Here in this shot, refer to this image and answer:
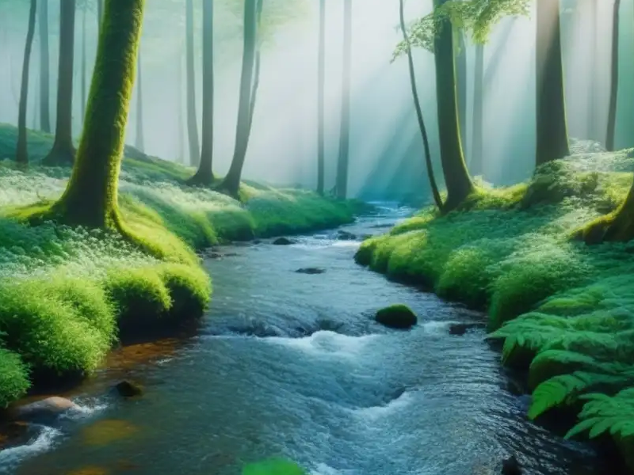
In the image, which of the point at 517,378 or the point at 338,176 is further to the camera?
the point at 338,176

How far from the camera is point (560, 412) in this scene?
5.33m

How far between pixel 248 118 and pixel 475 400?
2166cm

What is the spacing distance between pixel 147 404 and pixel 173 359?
1.44 meters

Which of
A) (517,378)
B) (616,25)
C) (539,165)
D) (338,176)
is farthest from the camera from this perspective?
(338,176)

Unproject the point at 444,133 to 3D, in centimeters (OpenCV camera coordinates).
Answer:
(360, -293, 1557)

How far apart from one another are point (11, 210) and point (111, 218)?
6.82 feet

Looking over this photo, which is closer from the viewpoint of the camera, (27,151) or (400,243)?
(400,243)

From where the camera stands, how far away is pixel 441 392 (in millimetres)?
6220

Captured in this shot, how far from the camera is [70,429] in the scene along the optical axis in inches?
201

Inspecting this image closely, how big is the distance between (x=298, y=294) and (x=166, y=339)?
3405 millimetres

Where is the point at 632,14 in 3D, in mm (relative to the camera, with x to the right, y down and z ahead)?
(27629, -19557, 47857)

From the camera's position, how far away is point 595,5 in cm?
1884

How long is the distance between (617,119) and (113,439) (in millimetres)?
53092

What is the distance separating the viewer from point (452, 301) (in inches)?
408

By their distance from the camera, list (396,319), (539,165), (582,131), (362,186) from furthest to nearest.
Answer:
1. (362,186)
2. (582,131)
3. (539,165)
4. (396,319)

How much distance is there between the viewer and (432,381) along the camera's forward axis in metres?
6.56

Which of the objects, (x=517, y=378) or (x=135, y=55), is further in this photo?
(x=135, y=55)

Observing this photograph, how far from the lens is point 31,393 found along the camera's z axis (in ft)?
19.0

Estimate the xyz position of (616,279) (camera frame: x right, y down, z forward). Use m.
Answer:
(3.41, 0.48, 6.31)

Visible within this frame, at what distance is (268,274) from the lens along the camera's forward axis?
12.9m

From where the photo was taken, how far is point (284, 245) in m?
18.4

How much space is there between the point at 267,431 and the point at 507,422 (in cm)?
228
